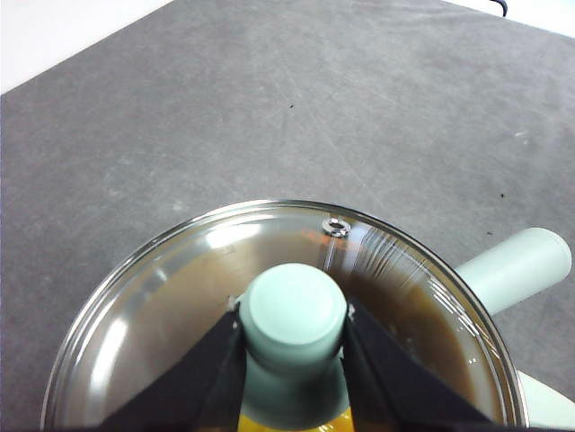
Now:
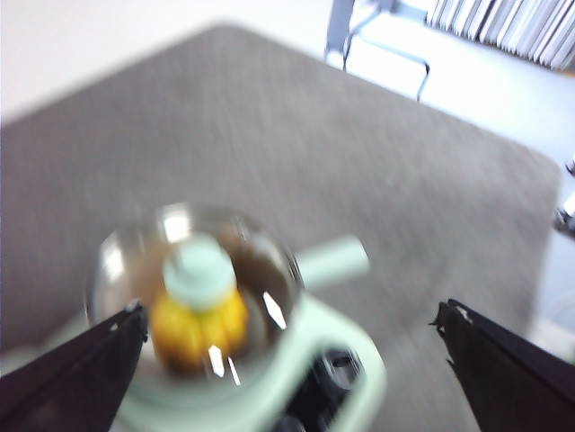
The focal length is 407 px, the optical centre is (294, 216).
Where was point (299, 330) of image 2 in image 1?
hidden
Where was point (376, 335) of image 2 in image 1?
[555, 375]
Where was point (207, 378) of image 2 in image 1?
out of view
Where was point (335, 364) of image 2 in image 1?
out of view
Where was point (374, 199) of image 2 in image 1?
[503, 161]
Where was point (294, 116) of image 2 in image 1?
[370, 59]
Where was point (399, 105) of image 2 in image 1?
[508, 34]
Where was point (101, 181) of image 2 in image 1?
[125, 164]
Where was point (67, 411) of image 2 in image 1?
on the gripper
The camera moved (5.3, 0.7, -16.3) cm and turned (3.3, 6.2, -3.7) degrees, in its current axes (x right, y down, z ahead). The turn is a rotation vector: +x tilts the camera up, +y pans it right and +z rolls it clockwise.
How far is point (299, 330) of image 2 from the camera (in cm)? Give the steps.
Match in image 1: hidden, so can't triangulate
Estimated depth ~ 39.5 cm
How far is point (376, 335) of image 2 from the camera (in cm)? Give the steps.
Match in image 1: (555, 375)
Lens distortion: small
Corrected for the turn = (555, 375) rotated by (-3.3, -6.2, 3.7) degrees = (491, 407)
Shift in x = 491 - 376 = 115 px
Pixels from centre = 491 - 294 = 197 px
Depth = (focal length * move right - pixels from centre * move ahead) / shift = (407 * 5.3 - 197 * (-16.3)) / 115 = (2157.1 - (-3211.1)) / 115 = 5368.2 / 115 = 46.7 cm
